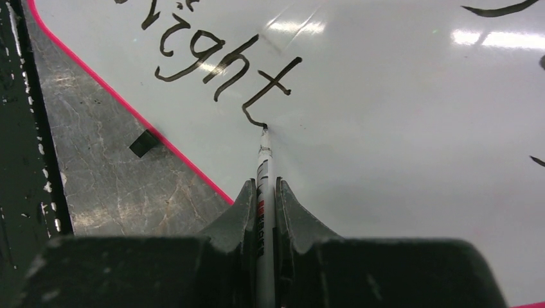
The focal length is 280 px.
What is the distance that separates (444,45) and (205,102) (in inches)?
5.80

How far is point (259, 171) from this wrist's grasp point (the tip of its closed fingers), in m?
0.011

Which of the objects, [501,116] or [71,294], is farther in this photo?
[501,116]

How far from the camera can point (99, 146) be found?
0.242m

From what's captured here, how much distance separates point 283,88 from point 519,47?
12.0cm

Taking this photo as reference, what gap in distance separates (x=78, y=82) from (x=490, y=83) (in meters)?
0.295

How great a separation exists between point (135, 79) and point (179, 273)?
0.206 m

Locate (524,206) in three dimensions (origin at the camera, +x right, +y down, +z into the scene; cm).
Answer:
(15.5, 3.2, 16.8)

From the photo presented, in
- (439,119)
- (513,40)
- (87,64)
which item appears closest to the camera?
(513,40)

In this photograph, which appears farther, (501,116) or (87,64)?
(87,64)

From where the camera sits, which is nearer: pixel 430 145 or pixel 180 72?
pixel 430 145

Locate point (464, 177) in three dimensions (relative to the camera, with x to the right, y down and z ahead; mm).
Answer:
(119, 14, 170)

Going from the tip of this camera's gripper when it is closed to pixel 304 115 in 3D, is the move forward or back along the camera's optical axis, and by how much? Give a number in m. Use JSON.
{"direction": "forward", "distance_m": 0.031}

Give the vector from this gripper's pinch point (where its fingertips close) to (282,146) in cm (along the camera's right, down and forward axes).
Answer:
(1.0, -2.3, 4.7)

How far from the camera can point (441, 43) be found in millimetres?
140

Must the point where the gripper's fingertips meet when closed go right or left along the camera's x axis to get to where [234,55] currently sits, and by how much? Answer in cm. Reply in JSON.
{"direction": "left", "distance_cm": 2.1}

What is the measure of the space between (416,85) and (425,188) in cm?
7.0

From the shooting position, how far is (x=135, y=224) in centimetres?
25.0

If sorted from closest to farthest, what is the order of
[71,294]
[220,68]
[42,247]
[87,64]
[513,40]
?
[71,294]
[513,40]
[220,68]
[87,64]
[42,247]

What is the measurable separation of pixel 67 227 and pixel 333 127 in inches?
9.46

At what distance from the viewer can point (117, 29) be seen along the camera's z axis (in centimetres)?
18.8

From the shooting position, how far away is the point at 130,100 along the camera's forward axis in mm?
215

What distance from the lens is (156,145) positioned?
0.815ft

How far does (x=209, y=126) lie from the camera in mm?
206

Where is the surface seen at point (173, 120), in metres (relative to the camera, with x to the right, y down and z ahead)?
(-0.075, -0.026, 0.213)

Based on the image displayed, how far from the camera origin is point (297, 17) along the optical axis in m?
0.153

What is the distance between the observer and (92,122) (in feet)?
0.786
